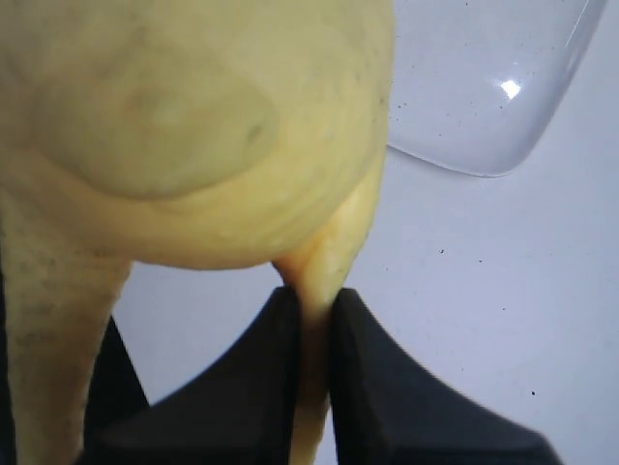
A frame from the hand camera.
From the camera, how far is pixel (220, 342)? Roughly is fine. About 36 cm from the camera.
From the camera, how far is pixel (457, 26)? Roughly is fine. About 39 cm from the camera.
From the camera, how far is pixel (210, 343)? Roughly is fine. About 36 cm from the camera.
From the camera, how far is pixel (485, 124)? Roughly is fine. About 38 cm from the camera.
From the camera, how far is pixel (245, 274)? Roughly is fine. About 37 cm from the camera.
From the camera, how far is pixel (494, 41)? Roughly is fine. About 39 cm from the camera.
